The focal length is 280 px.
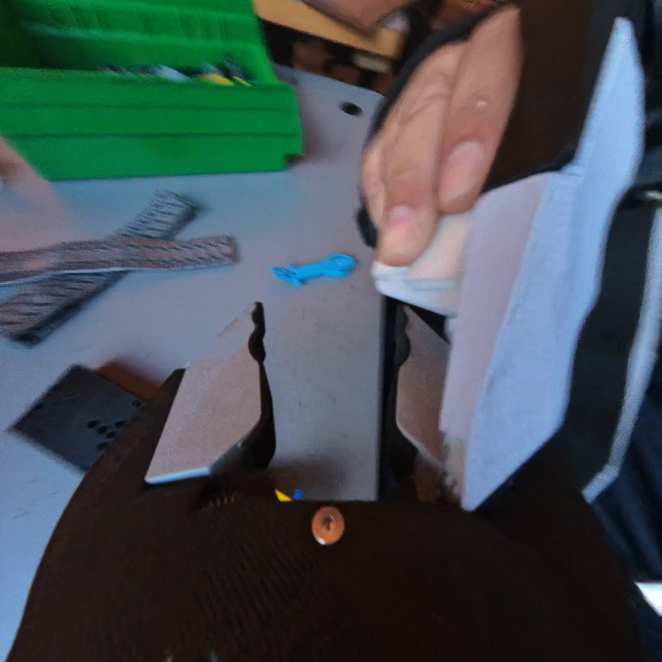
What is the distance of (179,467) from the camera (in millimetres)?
63

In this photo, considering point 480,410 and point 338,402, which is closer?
point 480,410

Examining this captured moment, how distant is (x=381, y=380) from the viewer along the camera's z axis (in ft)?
0.917

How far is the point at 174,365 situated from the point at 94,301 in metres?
0.100

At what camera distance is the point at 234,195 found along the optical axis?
1.122ft

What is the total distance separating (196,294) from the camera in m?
0.279

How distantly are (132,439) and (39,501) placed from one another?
220mm

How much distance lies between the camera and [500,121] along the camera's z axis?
6.4cm

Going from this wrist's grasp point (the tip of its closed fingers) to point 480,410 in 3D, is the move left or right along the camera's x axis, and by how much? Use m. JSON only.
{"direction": "right", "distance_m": 0.029}

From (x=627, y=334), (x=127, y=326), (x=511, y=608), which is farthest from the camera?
(x=127, y=326)

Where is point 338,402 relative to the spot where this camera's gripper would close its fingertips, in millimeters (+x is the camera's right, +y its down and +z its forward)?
(7, 82, 106)

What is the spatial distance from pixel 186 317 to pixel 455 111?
0.264m

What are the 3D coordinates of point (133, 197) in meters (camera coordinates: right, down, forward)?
(-0.224, -0.152, 0.315)

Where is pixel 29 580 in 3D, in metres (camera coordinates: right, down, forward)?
(-0.193, 0.160, 0.177)

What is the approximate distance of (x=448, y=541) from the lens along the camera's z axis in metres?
0.048

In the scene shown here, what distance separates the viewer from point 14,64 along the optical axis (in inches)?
11.69

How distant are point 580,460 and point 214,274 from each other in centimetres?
30.4

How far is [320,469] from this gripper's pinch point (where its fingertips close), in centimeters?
15.4

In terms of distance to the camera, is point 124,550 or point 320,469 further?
point 320,469

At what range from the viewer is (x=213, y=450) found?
2.60 inches

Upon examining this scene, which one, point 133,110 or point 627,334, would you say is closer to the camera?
point 627,334

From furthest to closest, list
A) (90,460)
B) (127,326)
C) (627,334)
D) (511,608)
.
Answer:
1. (127,326)
2. (90,460)
3. (627,334)
4. (511,608)

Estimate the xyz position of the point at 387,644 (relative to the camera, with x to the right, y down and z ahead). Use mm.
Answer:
(8, 43, 38)

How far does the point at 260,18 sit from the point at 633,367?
0.643 m

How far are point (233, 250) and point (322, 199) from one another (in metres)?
0.142

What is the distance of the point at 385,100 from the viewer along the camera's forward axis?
0.396ft

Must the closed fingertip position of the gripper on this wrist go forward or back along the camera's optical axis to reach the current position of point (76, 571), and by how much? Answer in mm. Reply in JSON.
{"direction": "back", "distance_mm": 105}
